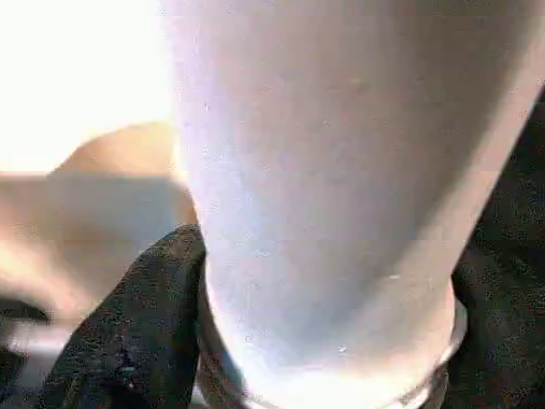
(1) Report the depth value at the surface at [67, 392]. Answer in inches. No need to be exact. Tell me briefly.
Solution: The camera sees the surface at [67, 392] at a depth of 2 inches.
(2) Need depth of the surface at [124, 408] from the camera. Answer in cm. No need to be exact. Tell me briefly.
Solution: Measured from the camera, the surface at [124, 408] is 6 centimeters away.
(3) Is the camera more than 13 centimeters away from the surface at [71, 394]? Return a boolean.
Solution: false
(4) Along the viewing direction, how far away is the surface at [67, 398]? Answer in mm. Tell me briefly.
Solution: From the lens, the surface at [67, 398] is about 59 millimeters away.
